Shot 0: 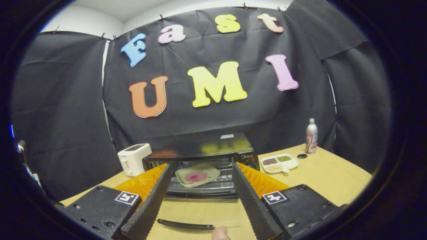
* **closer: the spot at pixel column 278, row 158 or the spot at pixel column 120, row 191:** The spot at pixel column 120, row 191
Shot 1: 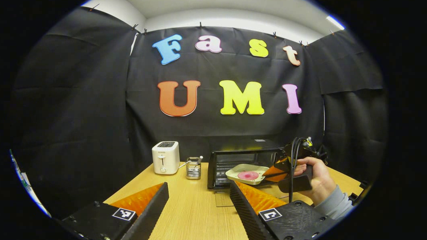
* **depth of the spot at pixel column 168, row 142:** 26.4 inches
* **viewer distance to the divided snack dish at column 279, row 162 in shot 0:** 19.9 inches
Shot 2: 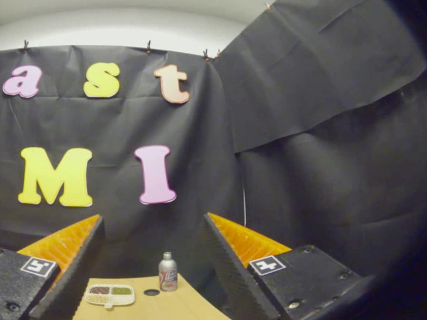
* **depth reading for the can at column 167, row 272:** 21.1 inches
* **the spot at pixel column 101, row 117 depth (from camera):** 32.1 inches
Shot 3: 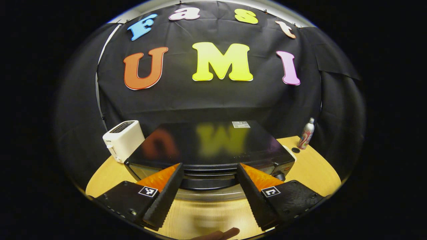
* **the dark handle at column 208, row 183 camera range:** 5.4 inches
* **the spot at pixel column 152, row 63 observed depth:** 17.5 inches
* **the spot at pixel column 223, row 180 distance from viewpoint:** 5.6 inches
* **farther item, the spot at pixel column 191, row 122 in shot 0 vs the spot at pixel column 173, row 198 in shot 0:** The spot at pixel column 191, row 122 in shot 0
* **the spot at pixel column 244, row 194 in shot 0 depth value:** 3.8 inches
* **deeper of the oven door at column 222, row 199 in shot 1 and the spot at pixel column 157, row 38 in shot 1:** The spot at pixel column 157, row 38 in shot 1
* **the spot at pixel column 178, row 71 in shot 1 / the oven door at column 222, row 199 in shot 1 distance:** 37.4 inches
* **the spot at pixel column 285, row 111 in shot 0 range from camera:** 30.3 inches
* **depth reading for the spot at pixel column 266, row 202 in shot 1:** 3.3 inches
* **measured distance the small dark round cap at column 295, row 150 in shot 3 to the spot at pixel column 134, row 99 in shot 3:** 36.3 inches
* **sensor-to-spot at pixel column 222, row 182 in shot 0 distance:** 15.9 inches
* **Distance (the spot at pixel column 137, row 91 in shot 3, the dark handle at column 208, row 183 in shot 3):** 24.5 inches
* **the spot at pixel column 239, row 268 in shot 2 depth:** 3.4 inches
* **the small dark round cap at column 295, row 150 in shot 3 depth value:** 15.3 inches
